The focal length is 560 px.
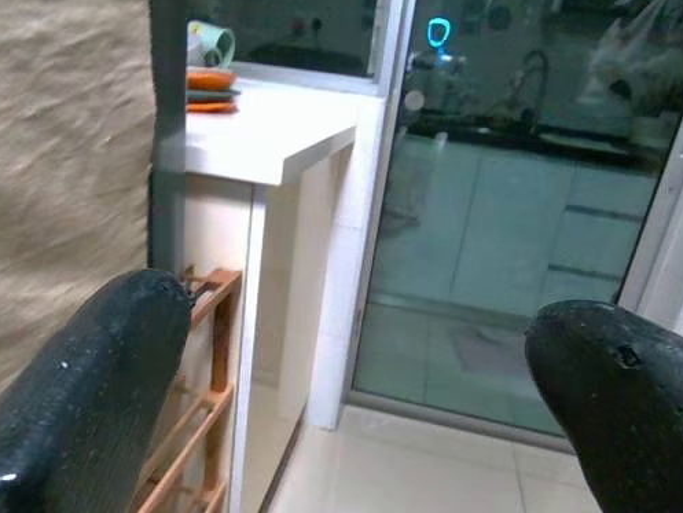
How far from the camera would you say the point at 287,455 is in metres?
1.223

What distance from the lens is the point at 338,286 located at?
119.8 centimetres

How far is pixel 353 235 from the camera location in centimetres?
116.4

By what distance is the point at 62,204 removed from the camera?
0.363m

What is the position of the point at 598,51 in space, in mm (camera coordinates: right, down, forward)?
(500, -399, 1109)

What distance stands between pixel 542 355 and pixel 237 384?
730mm

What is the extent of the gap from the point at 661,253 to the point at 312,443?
0.844 metres

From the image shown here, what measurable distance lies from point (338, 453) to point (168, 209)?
89.2 centimetres

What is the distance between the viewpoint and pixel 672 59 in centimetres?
109.6

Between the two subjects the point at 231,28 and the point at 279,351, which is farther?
the point at 231,28

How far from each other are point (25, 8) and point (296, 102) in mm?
834

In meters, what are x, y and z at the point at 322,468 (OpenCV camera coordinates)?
(-0.042, 0.463, 1.207)

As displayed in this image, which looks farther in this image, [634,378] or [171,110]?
[171,110]

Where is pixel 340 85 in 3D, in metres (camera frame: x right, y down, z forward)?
(-0.003, -0.339, 1.115)

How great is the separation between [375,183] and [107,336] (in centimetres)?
110.3

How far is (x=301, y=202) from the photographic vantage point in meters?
0.867

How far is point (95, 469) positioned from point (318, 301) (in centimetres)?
108.8

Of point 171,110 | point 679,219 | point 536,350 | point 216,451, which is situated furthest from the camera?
point 679,219

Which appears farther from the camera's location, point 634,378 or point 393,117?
point 393,117

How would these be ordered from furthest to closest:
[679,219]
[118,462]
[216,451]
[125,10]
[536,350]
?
[679,219]
[216,451]
[125,10]
[536,350]
[118,462]

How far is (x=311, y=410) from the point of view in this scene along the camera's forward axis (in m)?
1.300

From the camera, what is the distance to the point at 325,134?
910 millimetres

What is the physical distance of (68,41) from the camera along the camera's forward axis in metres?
0.346
